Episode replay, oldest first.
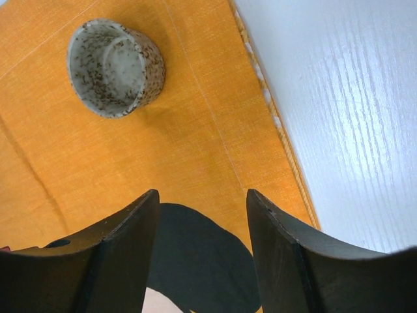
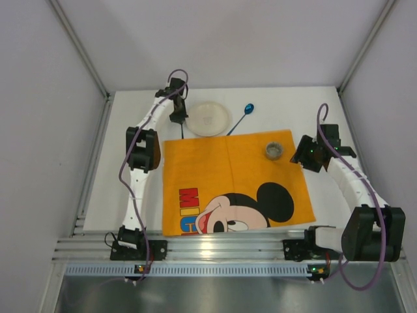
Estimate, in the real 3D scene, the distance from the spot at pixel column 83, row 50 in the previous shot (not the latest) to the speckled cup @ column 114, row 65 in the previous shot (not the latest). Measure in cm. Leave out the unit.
2.8
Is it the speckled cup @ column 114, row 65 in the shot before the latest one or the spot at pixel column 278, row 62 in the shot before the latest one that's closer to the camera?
spot at pixel column 278, row 62 in the shot before the latest one
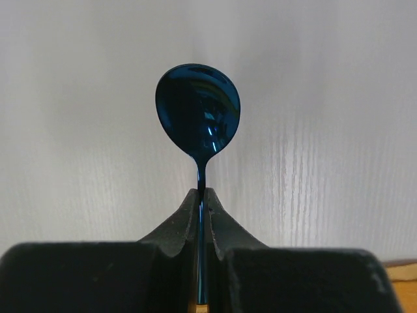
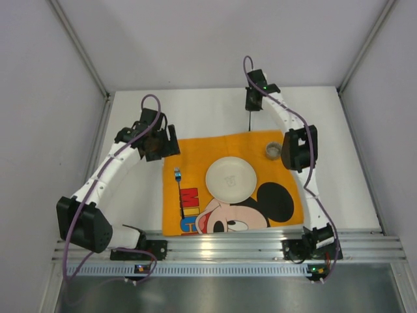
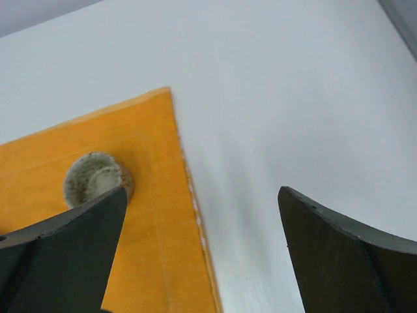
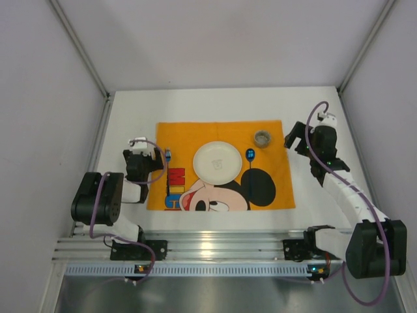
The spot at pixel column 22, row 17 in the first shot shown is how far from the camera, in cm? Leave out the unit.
23.9
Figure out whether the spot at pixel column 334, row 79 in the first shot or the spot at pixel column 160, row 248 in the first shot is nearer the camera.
spot at pixel column 334, row 79 in the first shot
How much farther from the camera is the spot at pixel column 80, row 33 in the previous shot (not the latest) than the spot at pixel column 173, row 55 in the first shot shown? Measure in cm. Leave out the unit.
19.9
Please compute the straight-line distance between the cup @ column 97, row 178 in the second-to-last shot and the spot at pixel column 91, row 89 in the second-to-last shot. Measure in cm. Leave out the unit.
14.0
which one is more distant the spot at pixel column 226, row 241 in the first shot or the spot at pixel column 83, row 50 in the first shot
spot at pixel column 226, row 241 in the first shot
